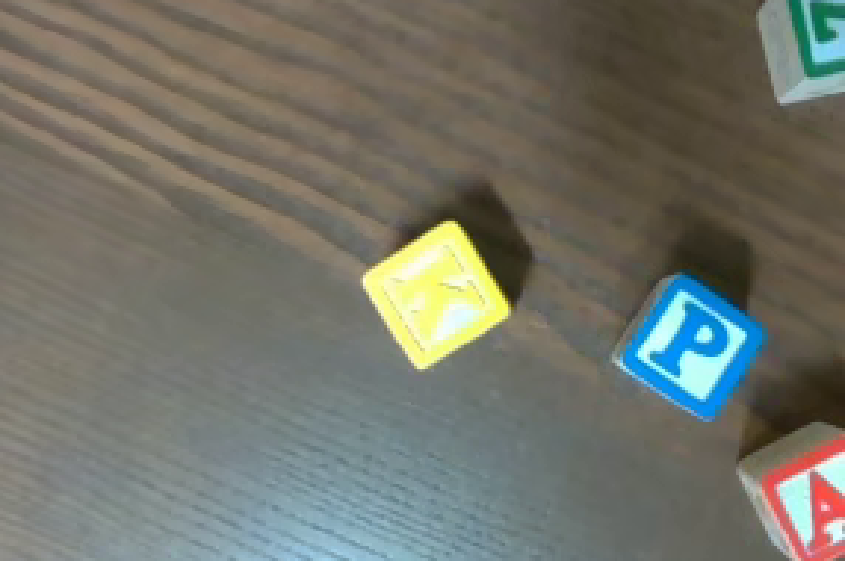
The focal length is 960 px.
Input: If I'm looking through this camera, how far away is the yellow cube at [435, 290]?
Output: 25.8 cm
Input: What's the actual width across the yellow cube at [435, 290]?
Output: 2.9 cm
